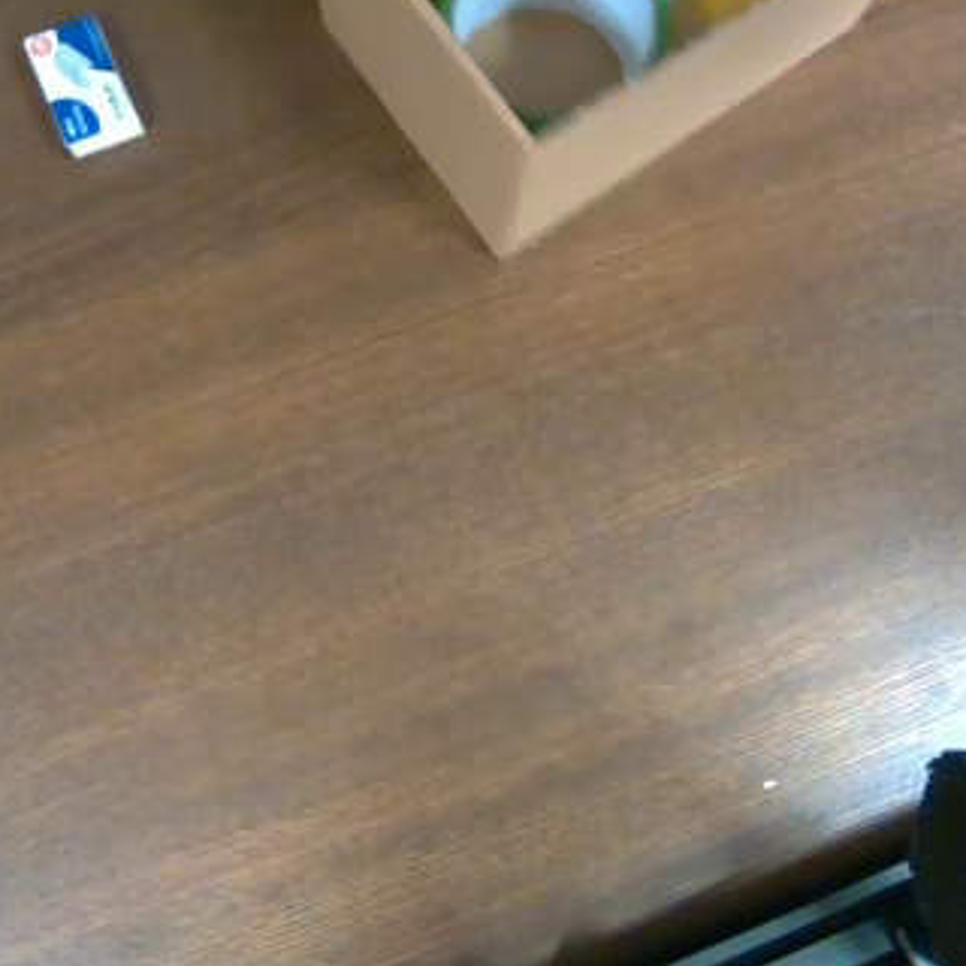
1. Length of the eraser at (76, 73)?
2.2in.
